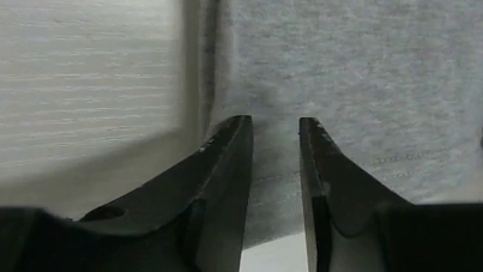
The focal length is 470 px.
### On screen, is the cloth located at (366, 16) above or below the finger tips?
The cloth located at (366, 16) appears above the finger tips in the shot.

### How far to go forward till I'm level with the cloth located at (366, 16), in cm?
Around 4.9 cm forward.

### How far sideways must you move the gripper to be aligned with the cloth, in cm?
3.5 cm to the right.

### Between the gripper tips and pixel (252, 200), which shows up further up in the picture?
In the picture, the gripper tips appear further up.

